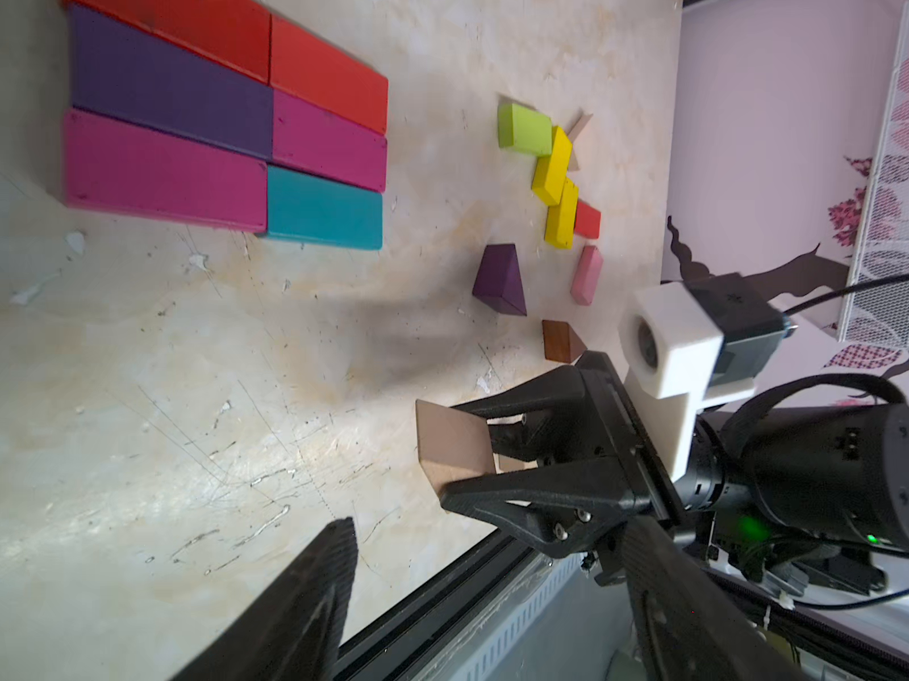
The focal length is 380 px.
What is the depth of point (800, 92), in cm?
61.0
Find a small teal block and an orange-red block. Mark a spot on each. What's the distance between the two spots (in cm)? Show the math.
Small teal block: at (320, 211), depth ≈ 18.7 cm
Orange-red block: at (313, 72), depth ≈ 17.9 cm
Gap in the image plane ≈ 5.9 cm
Depth gap = 18.7 - 17.9 = 0.8 cm
Straight-line distance = √(gap in the image plane² + depth gap²) = √(5.9² + 0.8²) = 6.0 cm
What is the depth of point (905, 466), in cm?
16.1
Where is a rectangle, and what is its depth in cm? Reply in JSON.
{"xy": [135, 171], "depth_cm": 13.4}
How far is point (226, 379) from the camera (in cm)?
17.5
